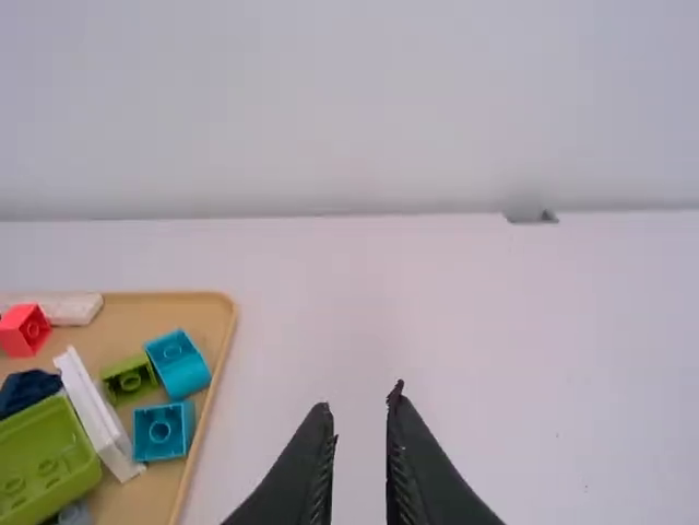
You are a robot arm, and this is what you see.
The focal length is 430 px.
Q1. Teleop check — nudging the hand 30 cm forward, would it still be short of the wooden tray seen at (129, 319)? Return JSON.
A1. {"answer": false}

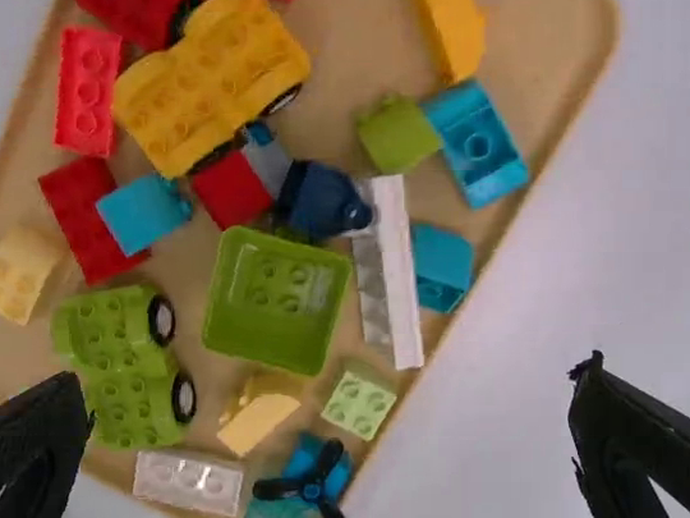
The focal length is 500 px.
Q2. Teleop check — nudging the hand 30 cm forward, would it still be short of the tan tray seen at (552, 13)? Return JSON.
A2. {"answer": false}

